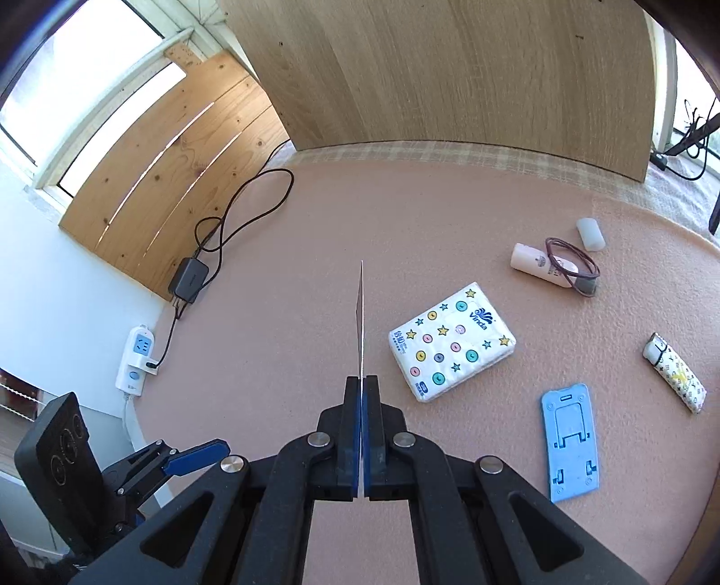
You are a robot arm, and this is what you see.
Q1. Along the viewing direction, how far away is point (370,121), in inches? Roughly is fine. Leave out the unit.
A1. 13

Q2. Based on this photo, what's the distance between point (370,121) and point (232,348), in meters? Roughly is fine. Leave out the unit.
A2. 0.36

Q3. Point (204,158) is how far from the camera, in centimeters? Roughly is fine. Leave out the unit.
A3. 40

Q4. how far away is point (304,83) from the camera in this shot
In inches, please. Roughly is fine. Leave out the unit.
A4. 12

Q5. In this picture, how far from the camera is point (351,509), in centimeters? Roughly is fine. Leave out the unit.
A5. 18

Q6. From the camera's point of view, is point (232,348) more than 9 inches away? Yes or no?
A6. yes

